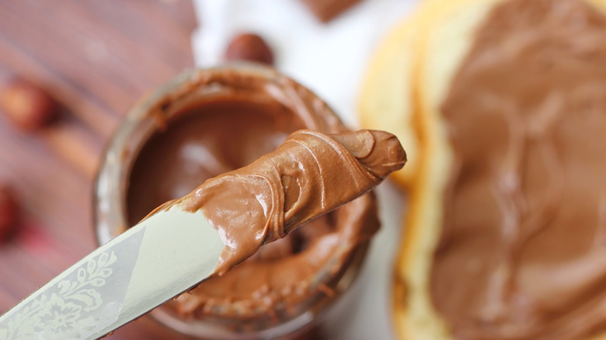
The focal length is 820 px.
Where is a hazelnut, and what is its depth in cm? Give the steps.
Pixel: (249, 49)
Edge pixels: (228, 46), (273, 53)
Apparent span = √((273 - 228)² + (53 - 46)²) = 46 px
Real span ≈ 1.3 cm
Distance = focal length · real span / apparent span = 820 · 1.3 / 46 = 23.2 cm
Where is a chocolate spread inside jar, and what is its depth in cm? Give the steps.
Pixel: (231, 148)
Edge pixels: (196, 76), (301, 311)
Apparent span = √((301 - 196)² + (311 - 76)²) = 257 px
Real span ≈ 6.3 cm
Distance = focal length · real span / apparent span = 820 · 6.3 / 257 = 20.1 cm
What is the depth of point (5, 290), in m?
0.240
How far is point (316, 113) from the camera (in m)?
0.196
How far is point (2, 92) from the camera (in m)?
0.246
